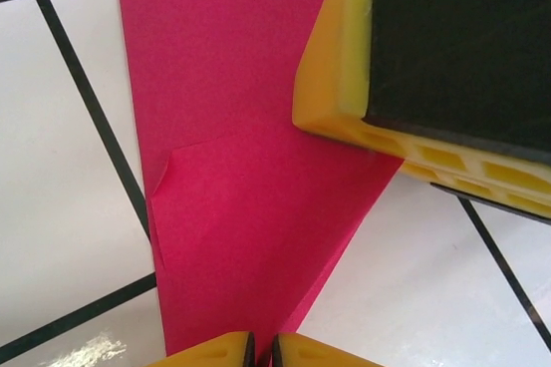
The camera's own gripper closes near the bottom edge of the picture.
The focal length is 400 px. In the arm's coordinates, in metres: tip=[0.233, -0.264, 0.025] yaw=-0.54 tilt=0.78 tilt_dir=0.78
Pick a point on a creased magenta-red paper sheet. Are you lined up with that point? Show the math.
Creased magenta-red paper sheet: at (258, 203)
Spot straight below the gripper: (252, 347)
Error right in the image ≈ 0.002 m
Error up in the image ≈ 0.041 m
Image right, in the arm's axes = (cos(yaw), sin(yaw)) = (cos(-0.54), sin(-0.54)) = (0.858, -0.514)
Image up, in the arm's axes = (-sin(yaw), cos(yaw)) = (0.514, 0.858)
Move = error right × image right + error up × image up = 0.002 × (0.858, -0.514) + 0.041 × (0.514, 0.858) = (0.023, 0.034) m
Goal = tip + move = (0.233, -0.264) + (0.023, 0.034) = (0.256, -0.230) m
Distance to move = √(0.023² + 0.034²) = 0.041 m
Lined up (within 0.02 m)? 0.041 ≥ 0.02, so no
